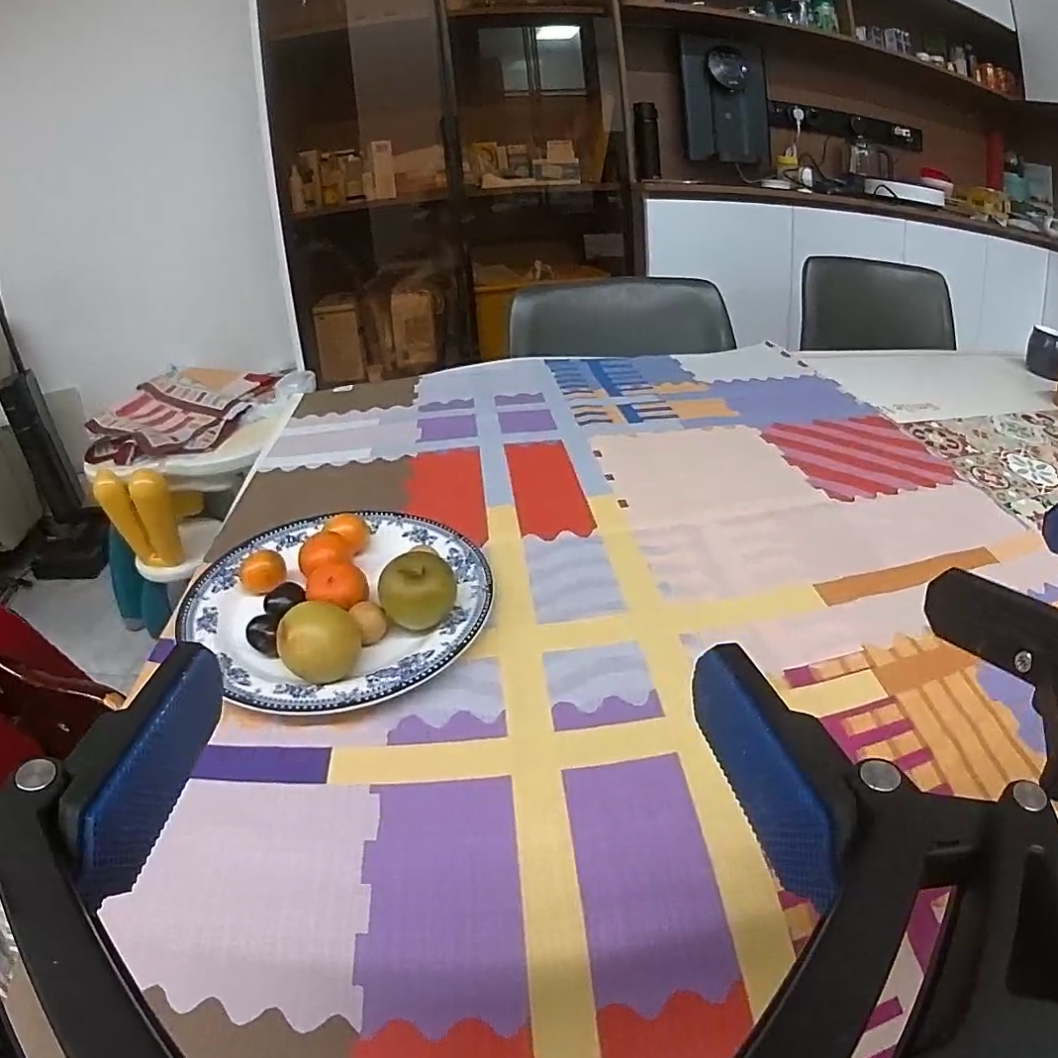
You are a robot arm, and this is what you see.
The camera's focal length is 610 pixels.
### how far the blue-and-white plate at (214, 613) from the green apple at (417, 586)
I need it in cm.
Approximately 15.2 cm.

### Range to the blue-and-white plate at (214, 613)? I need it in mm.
Approximately 390 mm.

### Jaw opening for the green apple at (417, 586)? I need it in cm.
Approximately 4.7 cm.

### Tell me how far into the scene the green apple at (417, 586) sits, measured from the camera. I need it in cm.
Approximately 35.1 cm.

